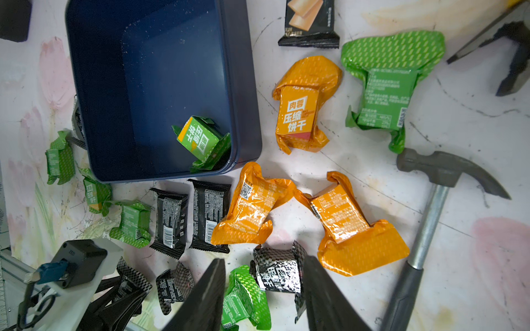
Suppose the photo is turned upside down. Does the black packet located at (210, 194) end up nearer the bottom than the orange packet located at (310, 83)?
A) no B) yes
A
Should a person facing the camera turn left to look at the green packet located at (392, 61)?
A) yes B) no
A
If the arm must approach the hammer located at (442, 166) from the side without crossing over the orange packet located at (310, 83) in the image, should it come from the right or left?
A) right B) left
A
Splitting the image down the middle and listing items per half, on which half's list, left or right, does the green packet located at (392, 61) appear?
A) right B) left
A
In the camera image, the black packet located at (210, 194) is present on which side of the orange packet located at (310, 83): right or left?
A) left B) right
A
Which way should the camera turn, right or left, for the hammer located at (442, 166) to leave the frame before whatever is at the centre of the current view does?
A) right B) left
B
